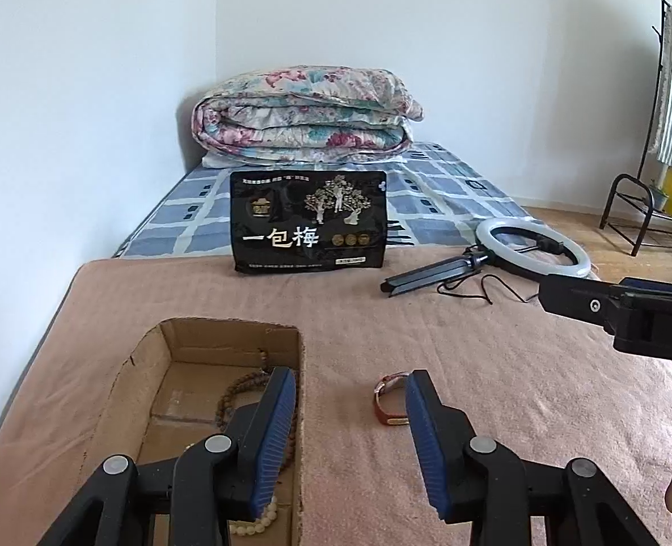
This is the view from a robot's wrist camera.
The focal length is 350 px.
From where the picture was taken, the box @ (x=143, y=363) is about 31.5 centimetres away.
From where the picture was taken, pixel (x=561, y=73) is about 136.1 centimetres away.
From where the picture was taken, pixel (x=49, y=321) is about 40.6 centimetres away.
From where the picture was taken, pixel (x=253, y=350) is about 36.5 centimetres away.
